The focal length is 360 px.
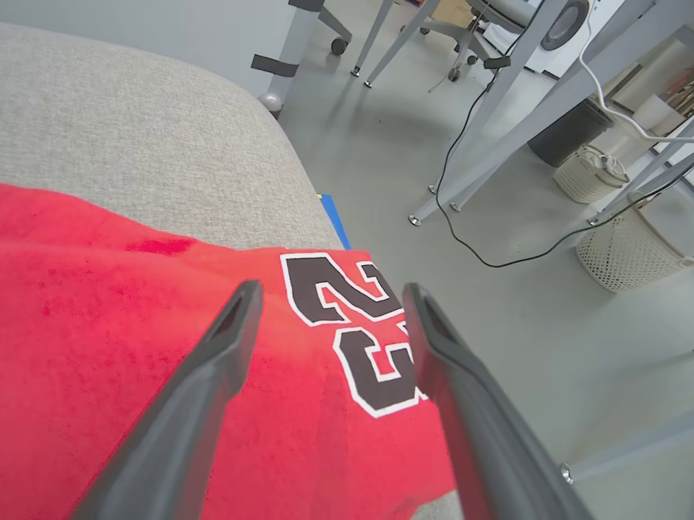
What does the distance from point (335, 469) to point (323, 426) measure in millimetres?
20

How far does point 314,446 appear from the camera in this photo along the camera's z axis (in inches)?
6.54

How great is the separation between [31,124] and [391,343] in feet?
0.809

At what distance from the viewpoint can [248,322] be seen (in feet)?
0.296

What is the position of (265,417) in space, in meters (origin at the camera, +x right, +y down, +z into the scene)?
(-0.037, 0.073, 0.160)

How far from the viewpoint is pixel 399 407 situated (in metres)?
0.199

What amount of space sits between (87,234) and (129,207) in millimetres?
30

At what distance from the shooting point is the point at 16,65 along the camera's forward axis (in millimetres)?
204

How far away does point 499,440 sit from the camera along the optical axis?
6.4 centimetres

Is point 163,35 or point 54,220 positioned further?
point 163,35

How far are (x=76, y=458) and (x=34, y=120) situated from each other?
0.615 feet

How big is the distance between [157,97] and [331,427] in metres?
0.267

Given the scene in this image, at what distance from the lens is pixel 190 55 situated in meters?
0.452

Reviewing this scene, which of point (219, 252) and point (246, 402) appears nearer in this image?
point (246, 402)

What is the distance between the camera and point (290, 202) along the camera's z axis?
267mm

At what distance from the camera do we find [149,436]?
58mm

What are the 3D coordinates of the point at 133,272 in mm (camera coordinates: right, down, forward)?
(-97, 6, 153)

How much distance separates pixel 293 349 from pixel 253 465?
0.056m

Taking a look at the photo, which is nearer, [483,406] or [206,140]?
[483,406]

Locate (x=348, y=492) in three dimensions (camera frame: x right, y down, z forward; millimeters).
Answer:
(0, 108, 163)

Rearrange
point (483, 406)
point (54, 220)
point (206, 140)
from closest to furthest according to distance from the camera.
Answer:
point (483, 406) < point (54, 220) < point (206, 140)

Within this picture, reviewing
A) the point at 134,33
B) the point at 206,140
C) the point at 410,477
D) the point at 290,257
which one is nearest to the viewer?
the point at 410,477

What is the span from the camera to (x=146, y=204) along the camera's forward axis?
0.637ft
